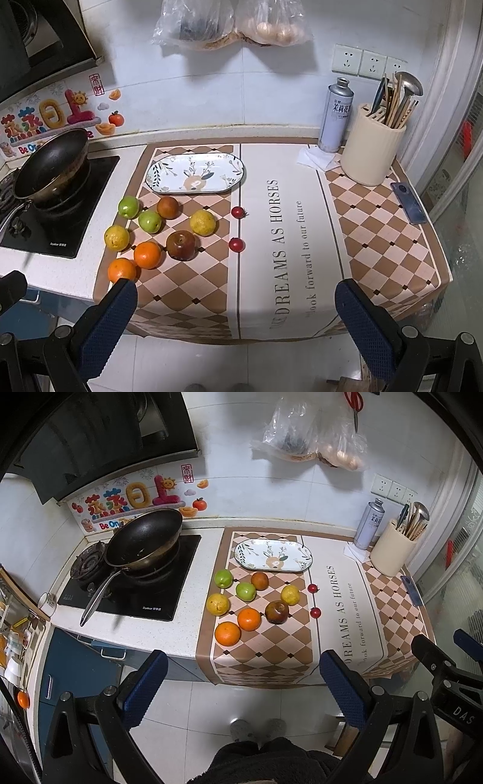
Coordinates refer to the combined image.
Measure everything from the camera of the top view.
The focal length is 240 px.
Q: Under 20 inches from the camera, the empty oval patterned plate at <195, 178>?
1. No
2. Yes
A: 1. No
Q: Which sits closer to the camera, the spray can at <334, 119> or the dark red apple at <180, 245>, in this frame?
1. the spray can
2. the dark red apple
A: 2. the dark red apple
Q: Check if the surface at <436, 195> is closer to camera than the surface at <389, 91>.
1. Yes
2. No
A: 2. No
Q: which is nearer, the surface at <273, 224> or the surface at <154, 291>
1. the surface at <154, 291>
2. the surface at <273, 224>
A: 1. the surface at <154, 291>
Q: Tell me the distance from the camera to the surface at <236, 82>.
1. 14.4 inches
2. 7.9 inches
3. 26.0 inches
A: 3. 26.0 inches
